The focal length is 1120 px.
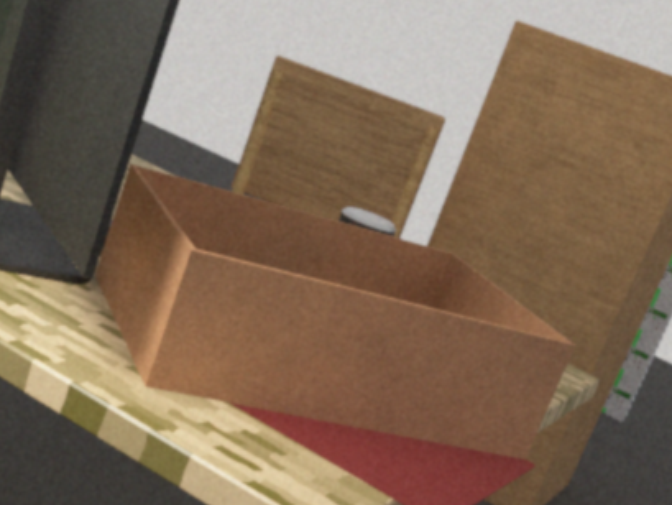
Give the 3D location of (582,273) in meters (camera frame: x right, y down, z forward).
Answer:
(0.583, 0.051, 2.663)

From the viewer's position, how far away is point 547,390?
1.039 metres

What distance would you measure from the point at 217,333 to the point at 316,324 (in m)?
0.084

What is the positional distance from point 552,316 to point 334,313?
1843 mm

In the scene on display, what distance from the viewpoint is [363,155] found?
264.6 cm

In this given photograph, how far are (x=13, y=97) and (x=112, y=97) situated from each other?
231 mm

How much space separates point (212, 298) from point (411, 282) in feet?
1.319

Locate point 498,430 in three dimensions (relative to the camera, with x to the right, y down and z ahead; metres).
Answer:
(0.151, 0.164, 1.035)

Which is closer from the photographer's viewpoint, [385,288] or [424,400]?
[424,400]

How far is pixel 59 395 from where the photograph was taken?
33.84 inches

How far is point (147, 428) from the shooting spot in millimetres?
826

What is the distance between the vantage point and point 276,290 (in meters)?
0.909

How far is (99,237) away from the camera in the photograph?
2.821ft

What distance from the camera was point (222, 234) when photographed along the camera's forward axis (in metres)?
1.153

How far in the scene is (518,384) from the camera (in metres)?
1.025
